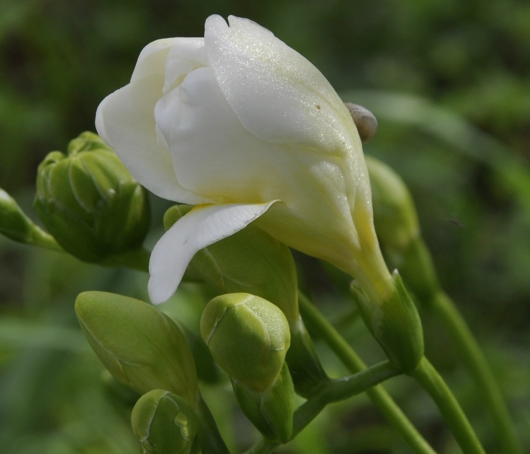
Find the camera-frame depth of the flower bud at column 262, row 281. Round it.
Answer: 15 cm from the camera.
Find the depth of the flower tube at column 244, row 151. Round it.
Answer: 14 cm from the camera.
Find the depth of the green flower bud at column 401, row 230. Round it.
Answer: 19 cm from the camera.
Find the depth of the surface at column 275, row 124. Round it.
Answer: 14 cm from the camera.
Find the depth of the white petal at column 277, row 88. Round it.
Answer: 14 cm from the camera.
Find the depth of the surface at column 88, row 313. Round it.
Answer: 15 cm from the camera.
